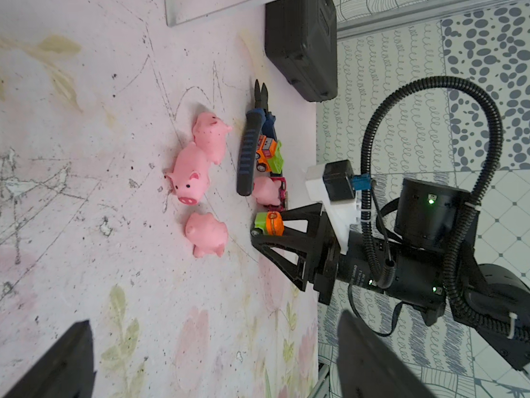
Which direction, left or right, aligns the end effector with the blue-handled pliers located at 249,154?
right
What is the projected distance from the fingertips to the blue-handled pliers located at 249,154 along the approach direction? Use mm.
290 mm
What's the remaining forward stroke to the orange mixer car located at 269,222? Use mm.
267 mm
Compute the lateral displacement of the orange mixer car located at 269,222 from the center of the fingertips. Use mm.
right: 65 mm
